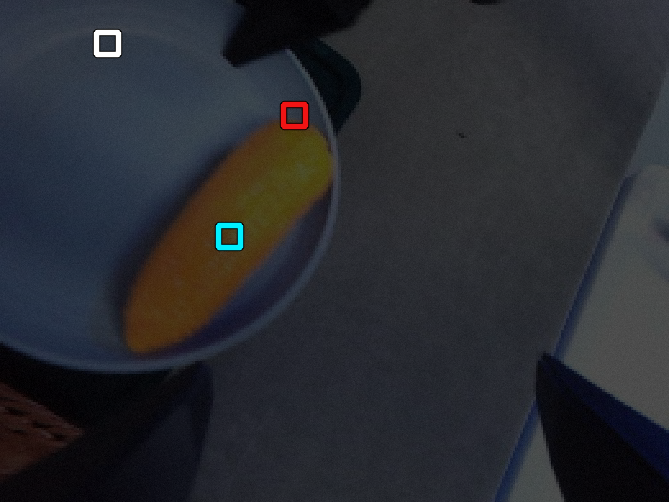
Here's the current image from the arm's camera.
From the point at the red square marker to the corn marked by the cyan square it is 9.2 centimetres.
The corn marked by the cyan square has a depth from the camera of 30.1 centimetres.
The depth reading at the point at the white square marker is 33.0 centimetres.
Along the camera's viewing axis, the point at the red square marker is 35.3 centimetres out.
